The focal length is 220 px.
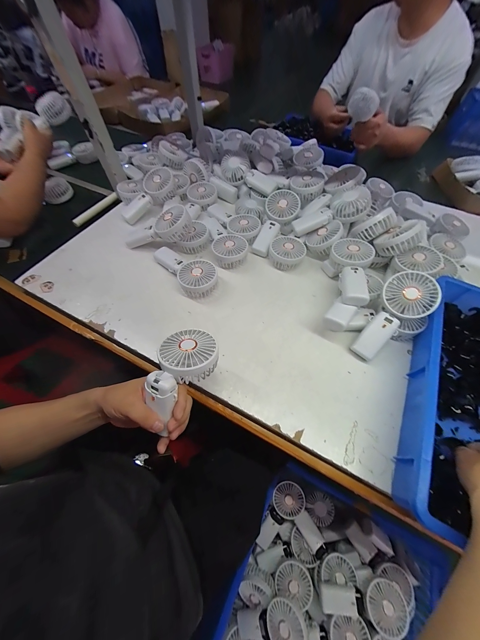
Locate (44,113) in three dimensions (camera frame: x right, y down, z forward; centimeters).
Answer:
(-59.8, -63.1, 66.6)

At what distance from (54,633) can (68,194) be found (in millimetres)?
994

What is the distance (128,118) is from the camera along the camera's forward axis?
104.7cm

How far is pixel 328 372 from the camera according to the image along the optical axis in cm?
41.7

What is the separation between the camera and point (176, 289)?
0.51m

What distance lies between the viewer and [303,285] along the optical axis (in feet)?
1.73

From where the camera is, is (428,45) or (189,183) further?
(428,45)

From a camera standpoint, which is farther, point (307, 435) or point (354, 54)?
point (354, 54)

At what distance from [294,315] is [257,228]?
0.829 ft

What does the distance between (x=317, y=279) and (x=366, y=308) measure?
0.14m

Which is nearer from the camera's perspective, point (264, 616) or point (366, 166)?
point (264, 616)

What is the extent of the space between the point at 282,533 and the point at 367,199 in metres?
0.94

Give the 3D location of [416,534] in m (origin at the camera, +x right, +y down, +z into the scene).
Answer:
(0.469, 0.570, 0.579)

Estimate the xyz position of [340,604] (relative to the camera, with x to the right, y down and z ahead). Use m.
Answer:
(0.231, 0.656, 0.501)

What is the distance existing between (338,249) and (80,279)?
2.038 feet

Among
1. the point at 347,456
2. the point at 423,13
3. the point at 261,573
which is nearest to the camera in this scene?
the point at 347,456

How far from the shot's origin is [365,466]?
0.34 metres

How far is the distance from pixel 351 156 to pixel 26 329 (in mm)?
1367

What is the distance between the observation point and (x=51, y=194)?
0.73 meters

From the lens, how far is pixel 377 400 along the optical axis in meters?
0.39

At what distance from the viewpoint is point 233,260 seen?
0.52 meters

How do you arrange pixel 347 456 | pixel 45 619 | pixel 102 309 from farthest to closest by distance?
1. pixel 102 309
2. pixel 347 456
3. pixel 45 619

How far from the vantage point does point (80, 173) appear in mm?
869
